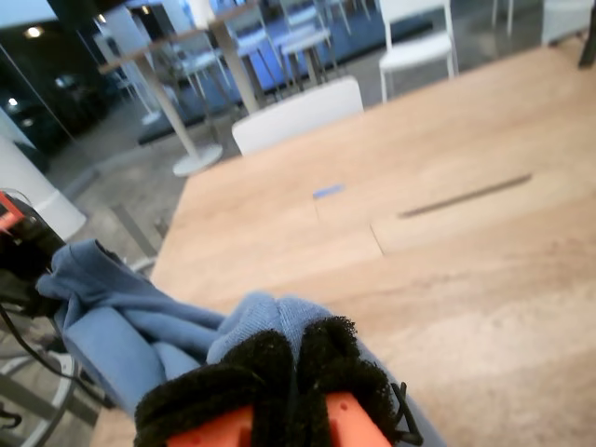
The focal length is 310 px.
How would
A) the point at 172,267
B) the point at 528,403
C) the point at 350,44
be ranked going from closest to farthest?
1. the point at 528,403
2. the point at 172,267
3. the point at 350,44

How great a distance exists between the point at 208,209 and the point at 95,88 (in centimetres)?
401.7

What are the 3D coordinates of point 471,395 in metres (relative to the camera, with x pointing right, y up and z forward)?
(0.210, -0.181, 0.330)

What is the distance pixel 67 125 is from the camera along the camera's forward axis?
375.5cm

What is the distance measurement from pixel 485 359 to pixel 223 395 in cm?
38.7

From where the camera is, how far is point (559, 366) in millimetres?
319

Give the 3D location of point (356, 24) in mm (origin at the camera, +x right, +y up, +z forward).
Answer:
(910, 2127, 3404)

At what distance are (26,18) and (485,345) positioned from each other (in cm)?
448.6

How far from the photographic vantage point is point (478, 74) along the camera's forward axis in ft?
2.895

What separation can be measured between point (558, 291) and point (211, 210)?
701mm

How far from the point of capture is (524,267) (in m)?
0.415

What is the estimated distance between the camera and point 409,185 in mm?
627

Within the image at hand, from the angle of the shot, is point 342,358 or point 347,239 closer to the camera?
point 342,358

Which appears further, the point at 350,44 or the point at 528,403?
the point at 350,44

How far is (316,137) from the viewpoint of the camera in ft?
3.141

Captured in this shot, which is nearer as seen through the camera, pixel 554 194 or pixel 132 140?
pixel 554 194

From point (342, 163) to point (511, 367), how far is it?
0.549 metres

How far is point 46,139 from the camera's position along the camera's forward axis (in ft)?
11.913

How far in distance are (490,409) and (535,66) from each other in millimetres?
887

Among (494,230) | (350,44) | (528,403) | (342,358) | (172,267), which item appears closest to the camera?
(342,358)

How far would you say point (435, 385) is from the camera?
0.350 meters

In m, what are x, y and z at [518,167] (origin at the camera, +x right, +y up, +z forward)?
(0.436, 0.098, 0.558)

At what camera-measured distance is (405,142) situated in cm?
74.9
